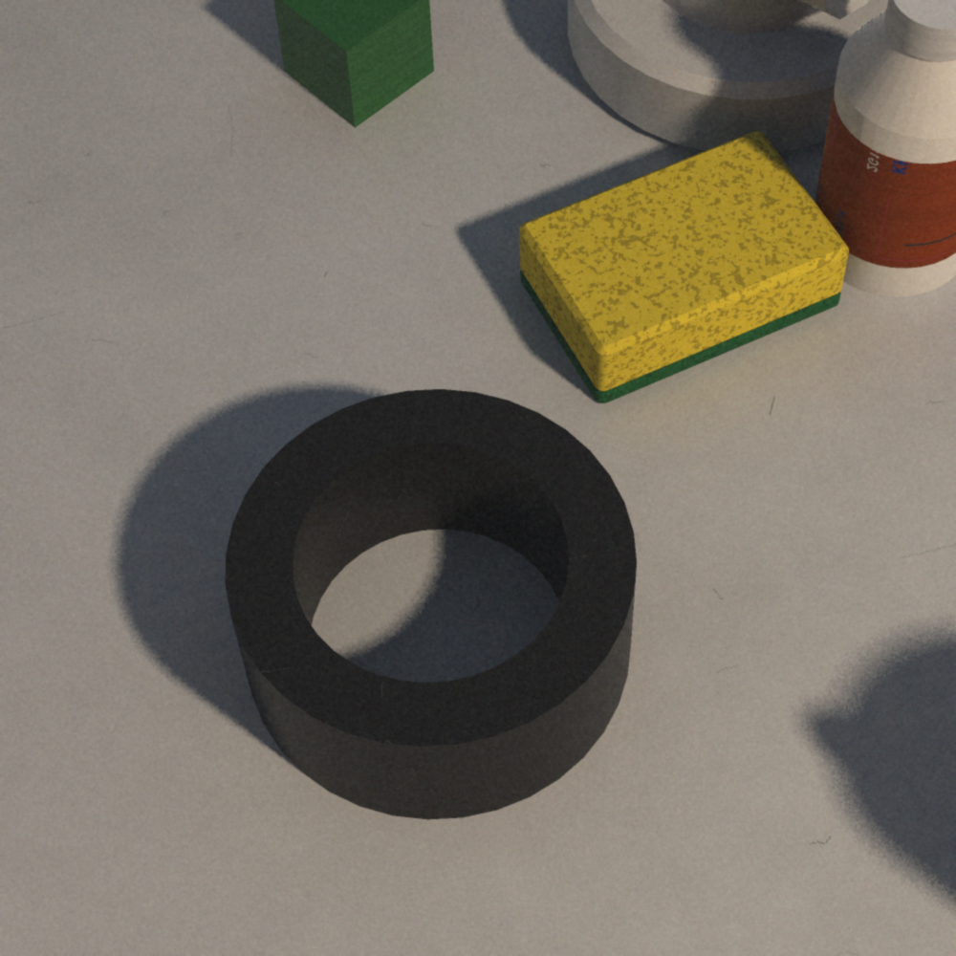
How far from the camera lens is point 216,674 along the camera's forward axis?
613 mm

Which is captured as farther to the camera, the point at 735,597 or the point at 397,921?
the point at 735,597

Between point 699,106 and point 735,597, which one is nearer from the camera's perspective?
point 735,597

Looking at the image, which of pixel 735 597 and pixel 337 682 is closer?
pixel 337 682

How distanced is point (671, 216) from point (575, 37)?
96 millimetres

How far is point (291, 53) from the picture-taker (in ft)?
2.383

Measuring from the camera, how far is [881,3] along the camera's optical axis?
0.701m

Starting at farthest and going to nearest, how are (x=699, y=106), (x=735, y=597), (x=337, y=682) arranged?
(x=699, y=106) → (x=735, y=597) → (x=337, y=682)

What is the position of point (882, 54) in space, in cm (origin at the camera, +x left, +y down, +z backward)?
(-11.8, -12.4, -61.3)

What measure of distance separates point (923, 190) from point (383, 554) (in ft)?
0.645

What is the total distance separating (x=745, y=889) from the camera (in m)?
0.573

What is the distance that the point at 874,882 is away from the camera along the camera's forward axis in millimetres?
573

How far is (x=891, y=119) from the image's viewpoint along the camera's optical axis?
61.6 cm

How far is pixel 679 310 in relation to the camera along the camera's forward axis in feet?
2.110

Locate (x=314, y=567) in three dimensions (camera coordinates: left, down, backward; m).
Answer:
(0.048, 0.026, -0.609)

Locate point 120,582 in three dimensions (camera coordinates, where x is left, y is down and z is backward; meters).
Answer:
(0.107, 0.031, -0.631)

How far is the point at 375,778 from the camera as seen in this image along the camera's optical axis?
0.569 metres

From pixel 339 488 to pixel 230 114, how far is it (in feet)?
0.627

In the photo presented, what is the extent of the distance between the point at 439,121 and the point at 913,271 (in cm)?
17.2

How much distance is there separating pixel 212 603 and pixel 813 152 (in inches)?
10.18

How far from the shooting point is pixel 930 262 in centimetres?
66.6

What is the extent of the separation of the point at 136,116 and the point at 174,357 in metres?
0.106

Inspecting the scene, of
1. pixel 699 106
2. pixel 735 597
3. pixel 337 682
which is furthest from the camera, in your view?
pixel 699 106
